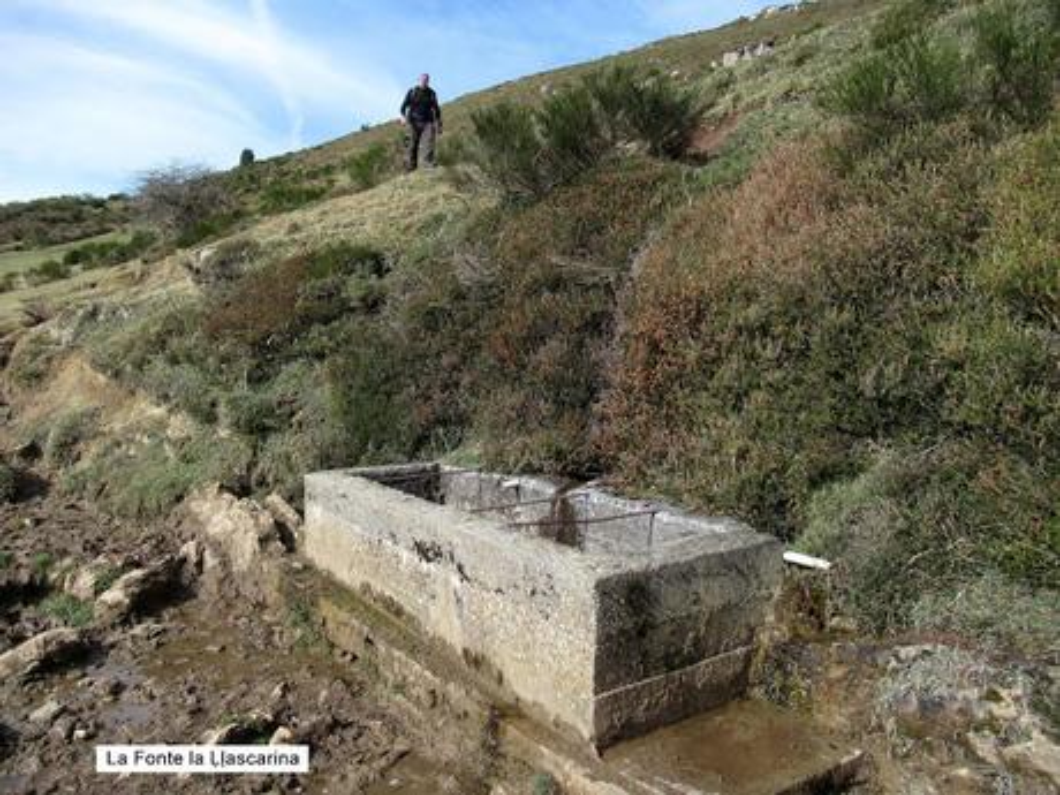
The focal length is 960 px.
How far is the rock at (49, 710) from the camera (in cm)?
591.0
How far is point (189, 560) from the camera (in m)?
8.42
